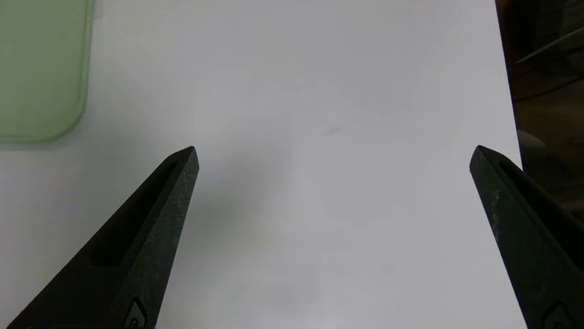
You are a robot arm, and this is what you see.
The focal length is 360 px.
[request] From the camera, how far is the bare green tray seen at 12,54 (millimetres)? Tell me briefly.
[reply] Along the camera's viewing axis, the bare green tray seen at 12,54 is 276 millimetres out.
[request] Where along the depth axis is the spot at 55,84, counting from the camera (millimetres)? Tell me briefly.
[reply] In this image, the depth of the spot at 55,84 is roughly 278 millimetres.
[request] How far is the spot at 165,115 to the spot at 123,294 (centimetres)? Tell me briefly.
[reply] The Euclidean distance from the spot at 165,115 to the spot at 123,294 measures 24.2 centimetres.
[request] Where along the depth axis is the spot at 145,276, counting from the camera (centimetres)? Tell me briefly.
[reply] Relative to the camera, the spot at 145,276 sits at a depth of 8.0 centimetres.
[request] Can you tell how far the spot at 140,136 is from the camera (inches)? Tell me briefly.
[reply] From where the picture was taken, the spot at 140,136 is about 11.2 inches away.
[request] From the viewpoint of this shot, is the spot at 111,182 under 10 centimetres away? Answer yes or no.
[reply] no
